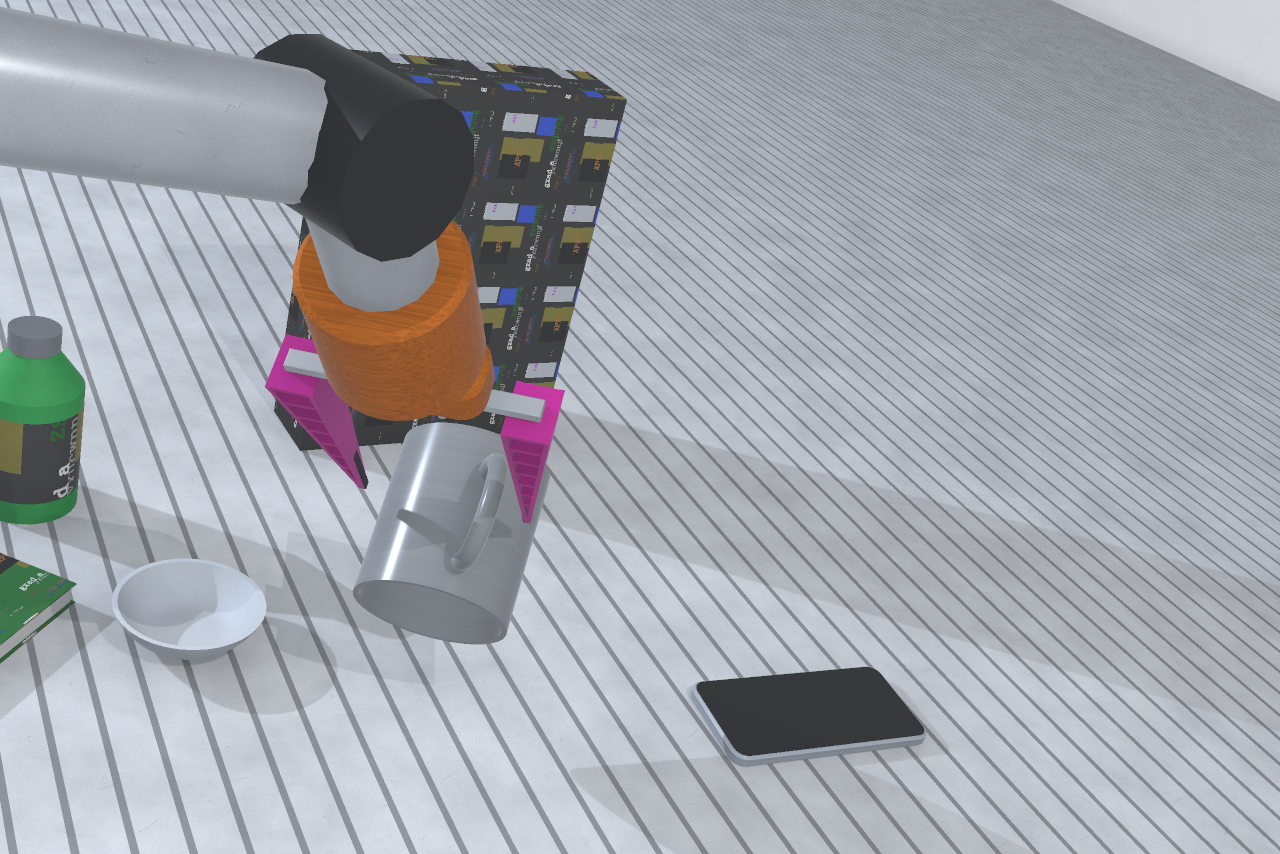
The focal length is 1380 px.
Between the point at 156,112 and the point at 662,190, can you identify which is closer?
the point at 156,112

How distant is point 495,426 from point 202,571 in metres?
0.315

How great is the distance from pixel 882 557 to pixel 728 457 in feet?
0.527

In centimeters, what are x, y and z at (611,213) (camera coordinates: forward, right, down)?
(162.4, -3.3, -25.0)

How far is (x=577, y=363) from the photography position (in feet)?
4.106

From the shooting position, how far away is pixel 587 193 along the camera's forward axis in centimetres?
102.1

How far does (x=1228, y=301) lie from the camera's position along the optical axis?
77.08 inches

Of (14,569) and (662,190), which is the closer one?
(14,569)

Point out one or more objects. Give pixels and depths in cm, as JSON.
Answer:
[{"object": "bottle", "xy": [38, 423], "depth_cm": 82.5}, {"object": "bowl", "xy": [188, 607], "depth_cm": 82.1}]

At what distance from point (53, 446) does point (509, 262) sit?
341mm

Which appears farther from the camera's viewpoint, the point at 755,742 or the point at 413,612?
the point at 755,742

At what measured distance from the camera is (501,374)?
3.506 ft

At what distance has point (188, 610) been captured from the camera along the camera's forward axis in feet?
2.686

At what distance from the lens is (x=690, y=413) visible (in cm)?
122.1

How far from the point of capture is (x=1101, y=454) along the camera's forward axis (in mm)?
1373

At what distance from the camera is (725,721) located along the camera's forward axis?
0.849 metres

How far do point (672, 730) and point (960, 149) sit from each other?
5.657 ft

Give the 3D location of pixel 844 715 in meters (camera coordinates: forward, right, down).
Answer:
(0.884, 0.131, 0.184)
